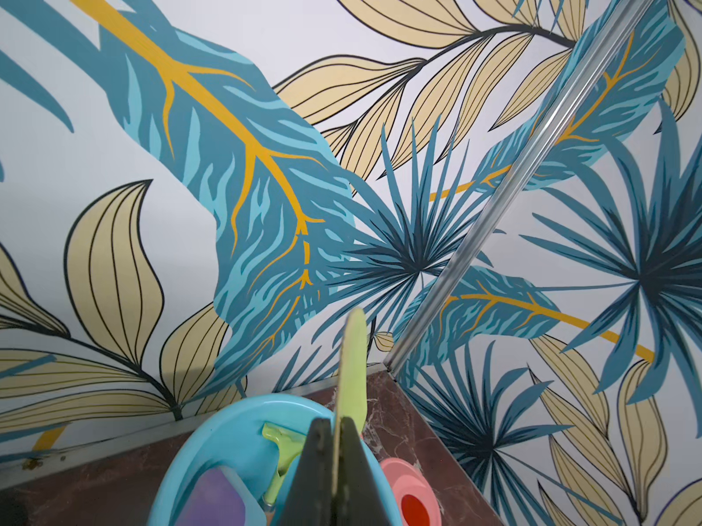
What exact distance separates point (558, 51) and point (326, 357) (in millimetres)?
658

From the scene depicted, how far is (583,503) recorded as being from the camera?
0.55 meters

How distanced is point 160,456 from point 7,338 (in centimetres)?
23.2

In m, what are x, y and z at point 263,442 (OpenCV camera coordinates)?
(-0.100, 0.191, 0.330)

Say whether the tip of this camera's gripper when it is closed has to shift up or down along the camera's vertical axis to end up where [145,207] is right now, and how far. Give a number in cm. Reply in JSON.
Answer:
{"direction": "up", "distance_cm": 9.9}

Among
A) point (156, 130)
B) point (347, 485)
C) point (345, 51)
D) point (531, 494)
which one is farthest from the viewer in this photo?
point (531, 494)

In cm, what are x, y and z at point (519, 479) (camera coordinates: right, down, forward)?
(33.4, 40.6, 61.6)

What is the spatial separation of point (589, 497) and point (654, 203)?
1.560 ft

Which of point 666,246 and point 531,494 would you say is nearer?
point 666,246

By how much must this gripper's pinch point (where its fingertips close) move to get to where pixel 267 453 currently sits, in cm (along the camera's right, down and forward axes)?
(-9.0, 15.5, 23.9)

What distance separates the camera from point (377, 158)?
1.343ft

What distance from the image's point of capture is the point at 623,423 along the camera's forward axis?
0.52 m

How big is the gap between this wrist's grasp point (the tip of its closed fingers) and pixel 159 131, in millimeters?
263

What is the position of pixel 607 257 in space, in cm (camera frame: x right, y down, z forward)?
(43.7, -0.9, 54.0)

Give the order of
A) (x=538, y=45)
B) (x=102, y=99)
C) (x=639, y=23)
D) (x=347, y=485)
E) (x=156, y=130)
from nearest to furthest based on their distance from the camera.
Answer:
(x=347, y=485) < (x=102, y=99) < (x=156, y=130) < (x=538, y=45) < (x=639, y=23)

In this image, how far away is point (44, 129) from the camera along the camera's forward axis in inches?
7.71

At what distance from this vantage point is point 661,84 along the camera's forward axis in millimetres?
504

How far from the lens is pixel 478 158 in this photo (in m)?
0.55

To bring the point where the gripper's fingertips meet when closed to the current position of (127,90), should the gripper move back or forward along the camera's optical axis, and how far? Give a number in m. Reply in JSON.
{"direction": "forward", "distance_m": 0.118}

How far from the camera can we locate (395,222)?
51.0cm

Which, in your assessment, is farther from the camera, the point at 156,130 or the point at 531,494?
the point at 531,494

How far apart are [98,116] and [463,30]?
1.346ft

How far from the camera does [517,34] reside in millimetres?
439

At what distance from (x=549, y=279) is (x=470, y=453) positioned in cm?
39.9

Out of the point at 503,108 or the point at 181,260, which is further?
the point at 503,108

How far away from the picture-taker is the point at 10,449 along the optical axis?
0.30 m

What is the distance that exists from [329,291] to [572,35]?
0.56 m
